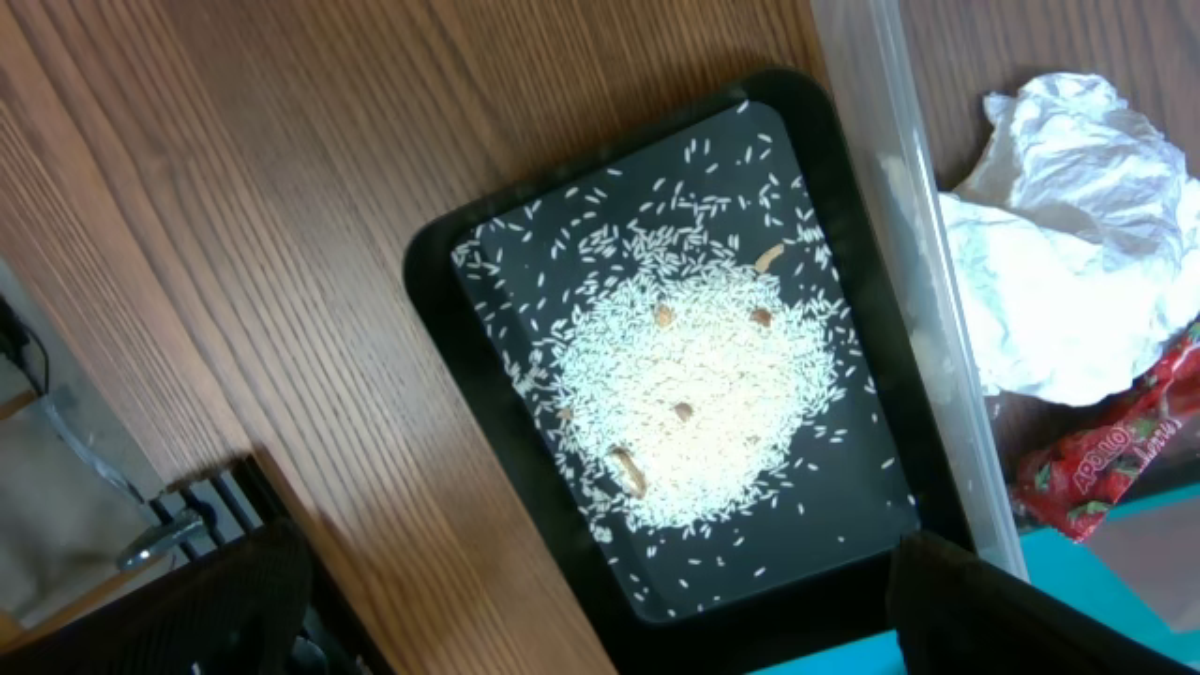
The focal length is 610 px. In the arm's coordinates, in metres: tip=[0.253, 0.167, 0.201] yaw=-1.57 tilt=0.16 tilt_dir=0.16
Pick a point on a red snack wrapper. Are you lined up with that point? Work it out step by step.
Red snack wrapper: pixel (1080, 471)
Where the gripper would land: (612, 284)
Error right in the picture ≈ 0.212 m
Error up in the picture ≈ -0.072 m
Picture right, in the arm's axes = (cos(yaw), sin(yaw)) = (cos(-1.57), sin(-1.57)) = (0.001, -1.000)
Picture up, in the arm's axes = (-sin(yaw), cos(yaw)) = (1.000, 0.001)
Move = error right · picture right + error up · picture up = 0.212 · (0.001, -1.000) + (-0.072) · (1.000, 0.001) = (-0.072, -0.212) m
New position = tip + move = (0.253, 0.167) + (-0.072, -0.212) = (0.181, -0.045) m
Length of the move = √((-0.072)² + (-0.212)²) = 0.224 m
Lined up (within 0.02 m)? 0.224 ≥ 0.02, so no
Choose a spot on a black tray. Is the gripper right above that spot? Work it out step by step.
Black tray: pixel (822, 610)
Where the gripper would land: (612, 284)
Error right in the picture ≈ 0.117 m
Error up in the picture ≈ -0.174 m
Picture right, in the arm's axes = (cos(yaw), sin(yaw)) = (cos(-1.57), sin(-1.57)) = (0.001, -1.000)
Picture up, in the arm's axes = (-sin(yaw), cos(yaw)) = (1.000, 0.001)
Move = error right · picture right + error up · picture up = 0.117 · (0.001, -1.000) + (-0.174) · (1.000, 0.001) = (-0.174, -0.117) m
New position = tip + move = (0.253, 0.167) + (-0.174, -0.117) = (0.079, 0.050) m
Length of the move = √((-0.174)² + (-0.117)²) = 0.210 m
Lined up (within 0.02 m)? 0.210 ≥ 0.02, so no
